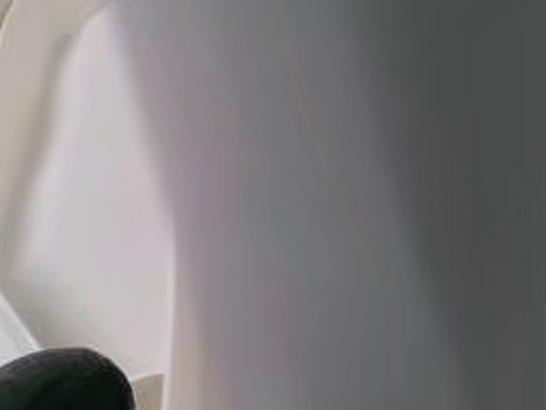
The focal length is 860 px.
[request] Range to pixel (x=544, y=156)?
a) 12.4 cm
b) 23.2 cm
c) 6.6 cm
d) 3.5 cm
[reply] c) 6.6 cm
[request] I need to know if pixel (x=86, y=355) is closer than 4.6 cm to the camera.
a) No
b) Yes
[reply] a) No
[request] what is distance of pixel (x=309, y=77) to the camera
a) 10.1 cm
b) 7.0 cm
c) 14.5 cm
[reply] b) 7.0 cm
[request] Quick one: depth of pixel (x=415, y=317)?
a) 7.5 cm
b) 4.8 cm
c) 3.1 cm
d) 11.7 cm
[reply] a) 7.5 cm
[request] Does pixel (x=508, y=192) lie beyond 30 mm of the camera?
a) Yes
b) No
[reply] a) Yes
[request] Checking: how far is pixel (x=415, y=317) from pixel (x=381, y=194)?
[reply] 1.2 cm
